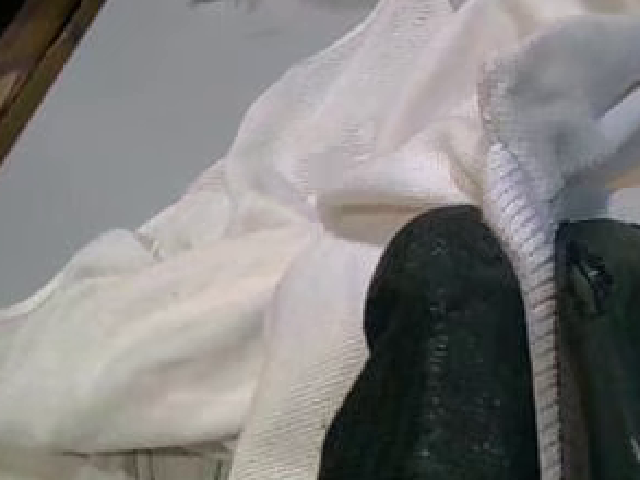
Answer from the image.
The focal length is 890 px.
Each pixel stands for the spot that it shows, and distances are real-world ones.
Going straight from the spot at (619, 79) to the spot at (241, 173) covers 29.8 cm.
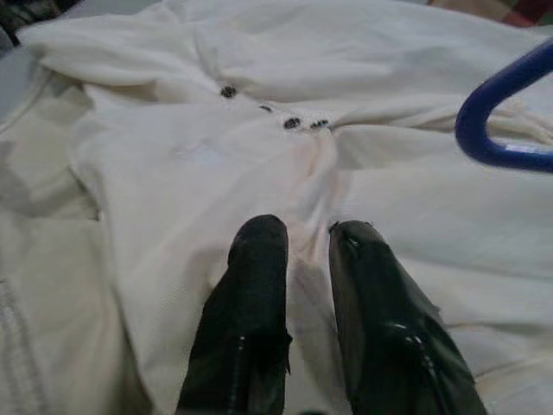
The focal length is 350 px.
Going straight from the spot at (481, 130) to the spot at (362, 118) covers 12.2 cm.
